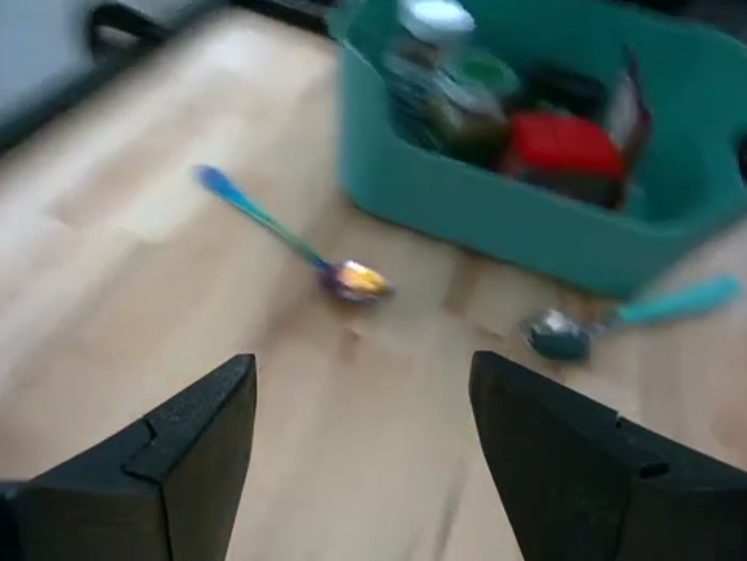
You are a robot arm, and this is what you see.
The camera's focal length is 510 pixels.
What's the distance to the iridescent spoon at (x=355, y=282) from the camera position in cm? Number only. 31.2
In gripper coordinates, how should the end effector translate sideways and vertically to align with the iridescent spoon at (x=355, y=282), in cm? right 1.1, then down 4.9
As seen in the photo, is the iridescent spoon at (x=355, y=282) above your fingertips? yes
